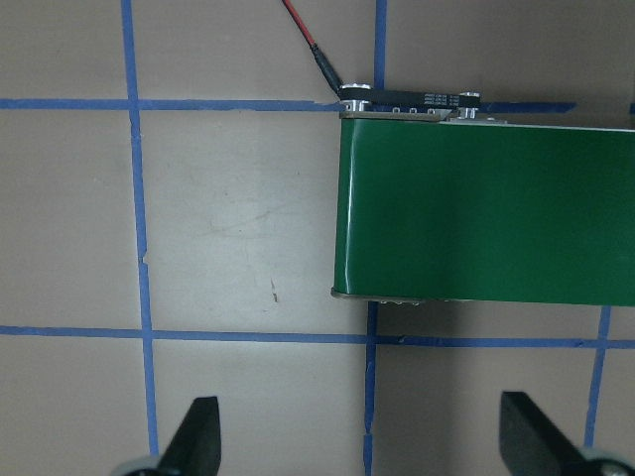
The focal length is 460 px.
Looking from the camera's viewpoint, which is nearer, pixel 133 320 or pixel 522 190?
pixel 522 190

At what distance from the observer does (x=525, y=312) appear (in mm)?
476

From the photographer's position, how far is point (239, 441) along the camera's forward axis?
20.27 inches

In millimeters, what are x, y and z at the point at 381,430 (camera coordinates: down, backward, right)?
(211, -507, 68)

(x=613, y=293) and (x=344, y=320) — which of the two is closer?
(x=613, y=293)

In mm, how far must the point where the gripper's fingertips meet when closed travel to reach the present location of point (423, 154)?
263

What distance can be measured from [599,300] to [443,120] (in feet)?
0.676

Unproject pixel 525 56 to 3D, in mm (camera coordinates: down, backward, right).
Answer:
(-172, -429, 192)

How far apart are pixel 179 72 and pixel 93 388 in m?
0.350

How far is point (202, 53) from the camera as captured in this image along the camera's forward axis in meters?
0.437

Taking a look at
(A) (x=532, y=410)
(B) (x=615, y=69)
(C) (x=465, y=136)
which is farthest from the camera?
(B) (x=615, y=69)

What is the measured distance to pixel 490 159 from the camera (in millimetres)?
378

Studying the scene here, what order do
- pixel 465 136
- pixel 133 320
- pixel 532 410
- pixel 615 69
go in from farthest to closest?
pixel 133 320, pixel 615 69, pixel 465 136, pixel 532 410

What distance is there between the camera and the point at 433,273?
1.296 ft

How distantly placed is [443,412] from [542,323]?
5.56 inches

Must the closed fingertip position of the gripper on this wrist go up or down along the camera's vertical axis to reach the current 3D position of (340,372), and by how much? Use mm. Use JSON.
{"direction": "down", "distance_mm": 85}

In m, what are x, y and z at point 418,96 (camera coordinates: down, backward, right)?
(-0.119, -0.383, 0.082)

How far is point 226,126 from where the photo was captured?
17.69 inches

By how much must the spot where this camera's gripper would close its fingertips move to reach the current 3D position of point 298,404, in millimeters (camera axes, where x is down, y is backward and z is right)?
(122, -343, -37)

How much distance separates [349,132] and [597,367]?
366 mm

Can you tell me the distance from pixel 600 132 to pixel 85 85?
0.465 meters

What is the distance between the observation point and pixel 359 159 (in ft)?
1.249

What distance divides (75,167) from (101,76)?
9.3cm

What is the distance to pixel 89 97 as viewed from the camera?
17.62 inches

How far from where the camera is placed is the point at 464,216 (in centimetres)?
38.8

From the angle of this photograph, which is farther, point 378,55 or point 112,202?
point 112,202

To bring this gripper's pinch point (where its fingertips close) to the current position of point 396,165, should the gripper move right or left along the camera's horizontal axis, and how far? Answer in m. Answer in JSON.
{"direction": "right", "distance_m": 0.051}
